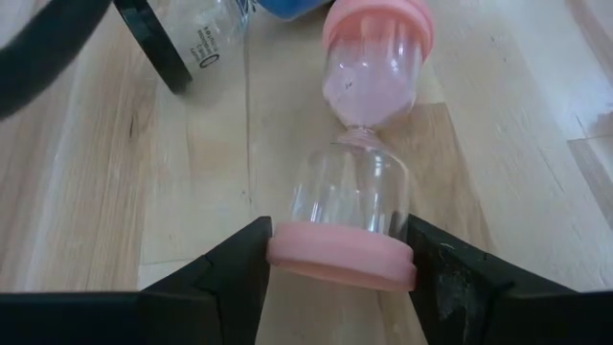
1. Is the pointing axis of your fingers within 1.7 cm of the pink-capped sand timer at x=369, y=126?
No
2. How far must you still advance to be level with the pink-capped sand timer at x=369, y=126, in centimetres?
1.4 cm
